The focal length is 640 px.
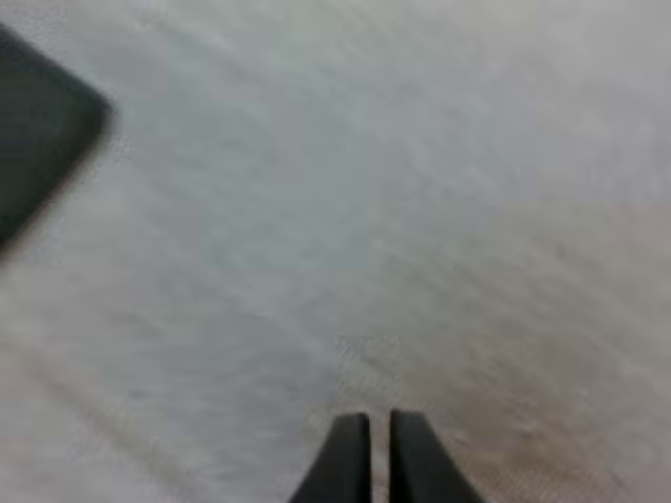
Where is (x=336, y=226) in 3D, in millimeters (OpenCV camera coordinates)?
(-5, -23, 427)

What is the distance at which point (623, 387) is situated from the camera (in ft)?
1.315

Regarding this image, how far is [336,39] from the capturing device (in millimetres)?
457

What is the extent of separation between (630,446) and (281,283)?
9.39 inches

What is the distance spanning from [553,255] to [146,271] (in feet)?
0.877

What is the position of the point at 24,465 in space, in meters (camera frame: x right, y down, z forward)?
(-0.195, 0.125, 0.394)

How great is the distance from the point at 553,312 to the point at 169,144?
0.919 feet

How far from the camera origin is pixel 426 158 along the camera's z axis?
43.6 cm

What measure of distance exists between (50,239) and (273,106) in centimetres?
17.4

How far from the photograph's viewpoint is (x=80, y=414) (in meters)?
0.400

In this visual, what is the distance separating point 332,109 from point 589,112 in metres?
0.177

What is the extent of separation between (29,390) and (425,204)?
280 mm

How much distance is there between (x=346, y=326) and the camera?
1.350 feet

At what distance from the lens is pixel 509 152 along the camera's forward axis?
1.433 ft

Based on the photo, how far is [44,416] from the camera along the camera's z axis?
15.76 inches

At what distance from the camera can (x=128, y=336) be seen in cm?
41.1

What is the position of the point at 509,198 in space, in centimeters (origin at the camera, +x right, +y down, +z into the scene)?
(11.1, -4.2, 43.0)

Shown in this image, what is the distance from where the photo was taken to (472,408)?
0.399 m
